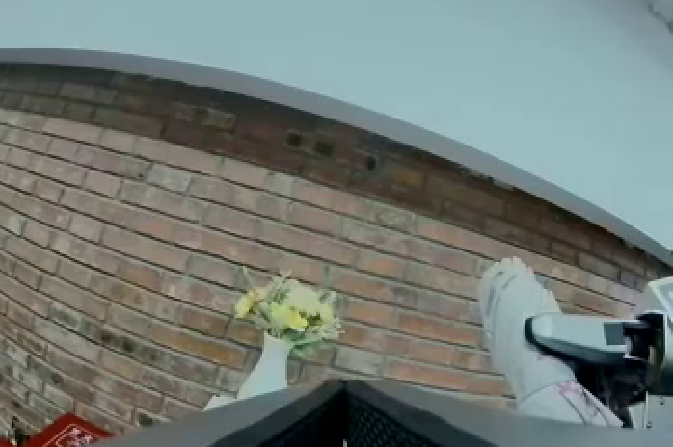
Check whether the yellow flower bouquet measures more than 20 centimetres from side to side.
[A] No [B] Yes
[A]
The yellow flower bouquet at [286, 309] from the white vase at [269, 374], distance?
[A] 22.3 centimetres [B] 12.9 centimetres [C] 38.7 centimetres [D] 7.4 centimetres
[B]
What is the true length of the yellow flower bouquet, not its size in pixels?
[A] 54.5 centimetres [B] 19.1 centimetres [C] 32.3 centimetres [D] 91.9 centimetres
[B]
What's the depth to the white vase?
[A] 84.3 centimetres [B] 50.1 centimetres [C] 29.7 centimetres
[B]
